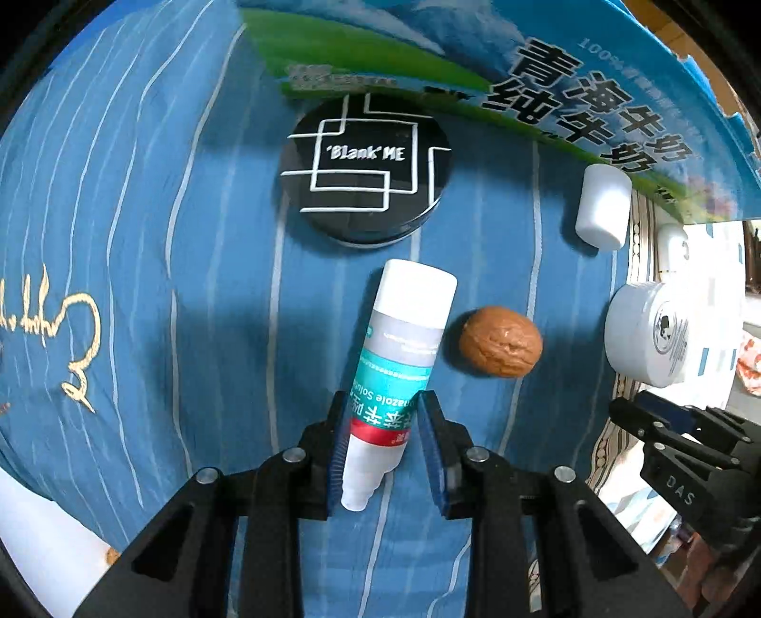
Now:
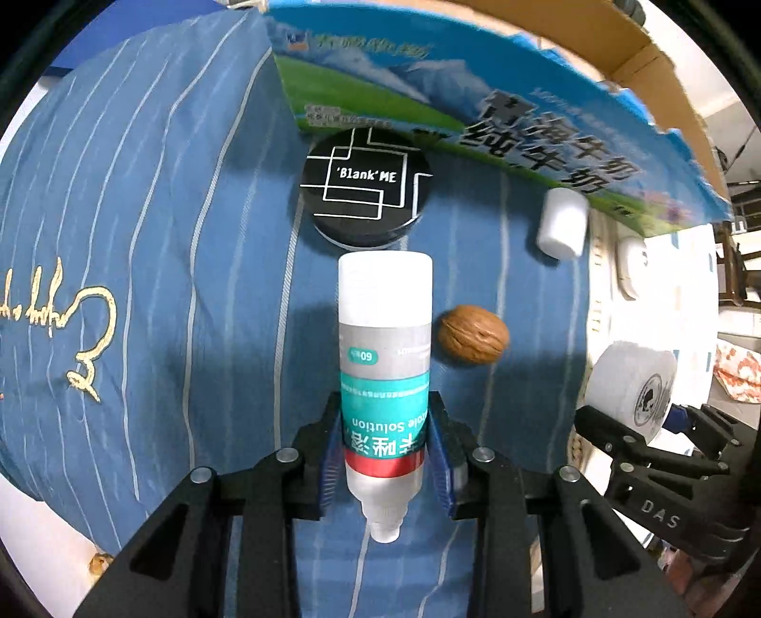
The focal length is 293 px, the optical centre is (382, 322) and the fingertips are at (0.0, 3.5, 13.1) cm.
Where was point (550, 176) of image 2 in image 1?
[589, 149]
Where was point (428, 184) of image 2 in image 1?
[446, 159]
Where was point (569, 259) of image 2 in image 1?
[610, 249]
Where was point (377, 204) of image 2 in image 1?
[382, 190]
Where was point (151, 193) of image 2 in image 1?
[125, 188]
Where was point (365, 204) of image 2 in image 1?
[366, 191]
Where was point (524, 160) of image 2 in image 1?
[560, 129]
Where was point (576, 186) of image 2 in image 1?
[617, 162]
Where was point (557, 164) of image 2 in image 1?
[599, 136]
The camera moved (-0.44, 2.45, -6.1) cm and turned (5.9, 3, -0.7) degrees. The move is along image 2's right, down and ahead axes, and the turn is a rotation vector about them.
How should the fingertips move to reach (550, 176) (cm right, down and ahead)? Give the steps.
Match in image 1: (589, 149)
Lens distortion: too large to triangulate
Depth by eye ≈ 15.7 cm
Right of the camera ≈ 11.4 cm
Down from the camera ≈ -9.9 cm
Offset = (right, down, depth) - fingertips = (11.4, -9.9, 15.7) - (0.0, 3.5, 13.1) = (11.4, -13.4, 2.6) cm
If I closed now, would that point be between the fingertips? no
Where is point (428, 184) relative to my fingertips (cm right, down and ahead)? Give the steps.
Match in image 1: (446, 159)
Lens distortion: too large to triangulate
Depth by eye ≈ 14.9 cm
Right of the camera ≈ 2.6 cm
Down from the camera ≈ -7.7 cm
Offset = (right, down, depth) - fingertips = (2.6, -7.7, 14.9) - (0.0, 3.5, 13.1) = (2.6, -11.2, 1.8) cm
If I closed now, would that point be between the fingertips? no
